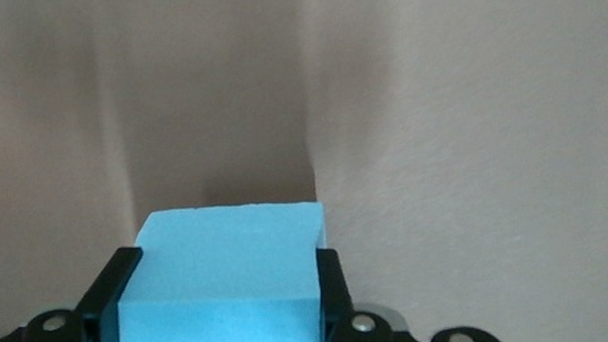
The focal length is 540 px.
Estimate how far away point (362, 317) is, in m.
0.118
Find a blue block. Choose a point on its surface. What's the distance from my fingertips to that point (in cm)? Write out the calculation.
Where the fingertips would meet: at (224, 296), depth ≈ 16.4 cm
Blue block: at (219, 305), depth ≈ 12.7 cm
Forward = object depth - fingertip depth = 12.7 - 16.4 = -3.7 cm
Right of the fingertips ≈ 0.1 cm
Down from the fingertips ≈ -1.2 cm
Total distance = √(forward² + right² + down²) = √((-3.7)² + 0.1² + (-1.2)²) = 3.9 cm
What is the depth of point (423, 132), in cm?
18.6
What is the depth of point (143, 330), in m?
0.128
